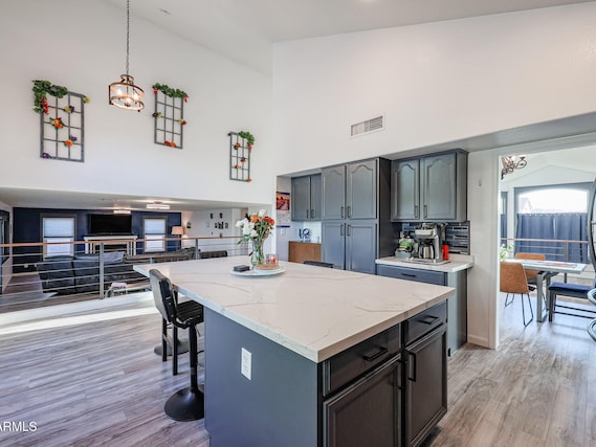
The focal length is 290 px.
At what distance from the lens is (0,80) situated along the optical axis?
370 centimetres

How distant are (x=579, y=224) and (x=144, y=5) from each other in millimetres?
9791

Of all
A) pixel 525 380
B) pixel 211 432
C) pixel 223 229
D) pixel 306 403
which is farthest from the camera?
pixel 223 229

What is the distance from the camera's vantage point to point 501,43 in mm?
2467

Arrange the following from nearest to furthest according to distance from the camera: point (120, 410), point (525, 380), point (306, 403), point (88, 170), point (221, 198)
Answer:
point (306, 403) → point (120, 410) → point (525, 380) → point (88, 170) → point (221, 198)

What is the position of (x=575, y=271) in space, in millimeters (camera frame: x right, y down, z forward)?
(3507, 609, 3670)

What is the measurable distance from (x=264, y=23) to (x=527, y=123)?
3290 mm

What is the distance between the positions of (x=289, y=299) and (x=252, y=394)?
469 millimetres

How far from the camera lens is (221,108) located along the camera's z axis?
5.91m

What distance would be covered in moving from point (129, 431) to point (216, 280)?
1.09 metres

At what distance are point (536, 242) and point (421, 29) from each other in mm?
6866

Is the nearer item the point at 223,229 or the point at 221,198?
the point at 221,198

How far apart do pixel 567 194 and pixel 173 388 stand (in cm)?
896

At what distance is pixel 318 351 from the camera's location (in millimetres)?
937

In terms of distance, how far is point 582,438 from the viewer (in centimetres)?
182

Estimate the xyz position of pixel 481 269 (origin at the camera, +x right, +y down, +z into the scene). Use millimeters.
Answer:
(2014, 507, 3187)

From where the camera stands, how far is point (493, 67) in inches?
98.8

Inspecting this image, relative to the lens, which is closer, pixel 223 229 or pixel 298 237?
pixel 298 237

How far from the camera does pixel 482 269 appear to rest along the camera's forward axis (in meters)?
3.18

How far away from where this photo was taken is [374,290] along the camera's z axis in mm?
1791

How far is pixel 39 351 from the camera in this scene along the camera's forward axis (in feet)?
9.79

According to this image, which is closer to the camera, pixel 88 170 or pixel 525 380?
pixel 525 380

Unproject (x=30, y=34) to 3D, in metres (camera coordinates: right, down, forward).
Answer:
(-3.64, -2.58, 3.92)
